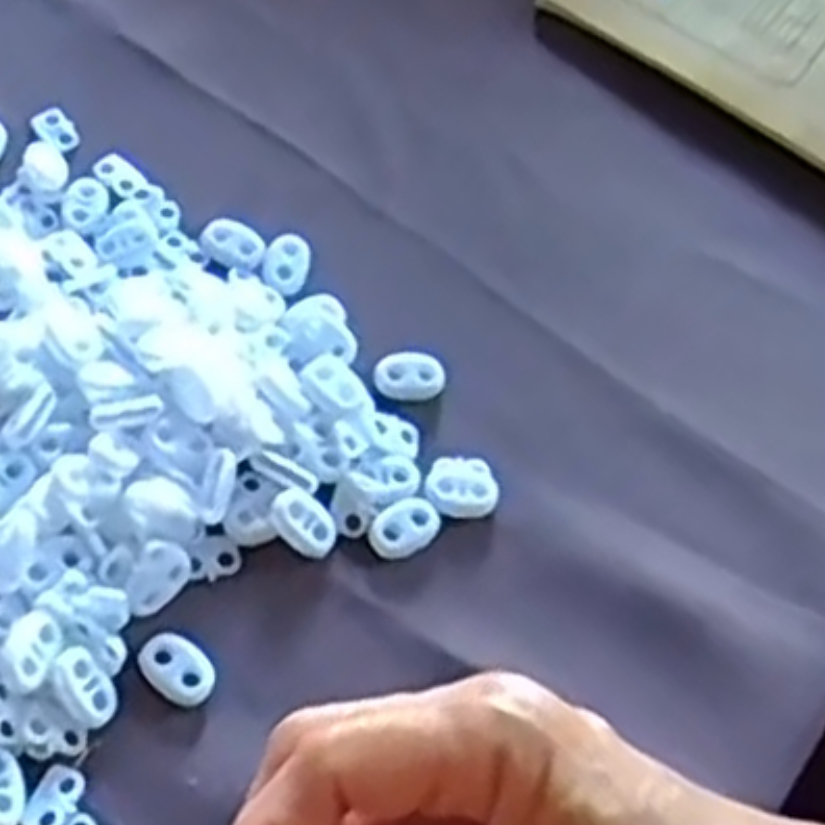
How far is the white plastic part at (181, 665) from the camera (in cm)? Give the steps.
Opposite edges: (145, 642), (210, 697)
True size ~ 2.4 cm
Size in the image = sqrt((210 - 145)**2 + (697 - 642)**2) = 85 px
Focal length ~ 1410 px
Depth = focal length * true size / size in the image = 1410 * 2.4 / 85 = 39.8 cm
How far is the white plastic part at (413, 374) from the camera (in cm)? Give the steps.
Opposite edges: (372, 377), (446, 377)
True size ~ 2.4 cm
Size in the image = 446 - 372 = 74 px
Depth = focal length * true size / size in the image = 1410 * 2.4 / 74 = 45.7 cm
